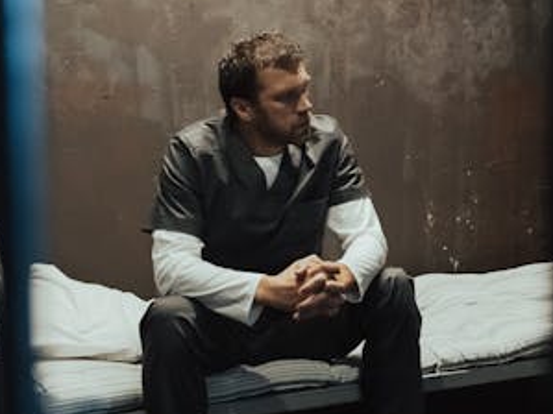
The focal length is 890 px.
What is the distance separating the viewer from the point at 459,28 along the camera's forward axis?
3.15 m

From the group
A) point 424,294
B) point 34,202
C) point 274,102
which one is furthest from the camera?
point 424,294

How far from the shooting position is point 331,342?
2.20 metres

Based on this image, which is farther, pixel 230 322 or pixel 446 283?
pixel 446 283

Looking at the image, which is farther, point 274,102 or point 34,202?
point 274,102

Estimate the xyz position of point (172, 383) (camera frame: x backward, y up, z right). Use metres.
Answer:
(-1.91, -0.38, -0.22)

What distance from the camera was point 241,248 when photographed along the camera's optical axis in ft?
7.07

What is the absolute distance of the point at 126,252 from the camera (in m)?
2.89

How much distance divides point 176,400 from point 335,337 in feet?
1.54

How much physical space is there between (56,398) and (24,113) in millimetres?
1727

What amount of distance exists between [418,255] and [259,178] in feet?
4.06

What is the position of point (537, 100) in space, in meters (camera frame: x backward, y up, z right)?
(-3.27, 0.40, 0.98)

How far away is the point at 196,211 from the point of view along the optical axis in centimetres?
209

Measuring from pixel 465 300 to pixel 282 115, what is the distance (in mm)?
1058

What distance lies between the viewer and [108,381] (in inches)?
79.1

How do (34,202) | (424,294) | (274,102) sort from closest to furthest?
(34,202), (274,102), (424,294)

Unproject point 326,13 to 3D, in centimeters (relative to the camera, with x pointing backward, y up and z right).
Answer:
(-301, 66, 17)

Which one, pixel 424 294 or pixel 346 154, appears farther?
pixel 424 294

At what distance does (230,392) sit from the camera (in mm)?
2014

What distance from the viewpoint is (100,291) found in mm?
2698

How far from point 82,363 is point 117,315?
334 mm

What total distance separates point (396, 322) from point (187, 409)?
53cm

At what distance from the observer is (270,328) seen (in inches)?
83.4
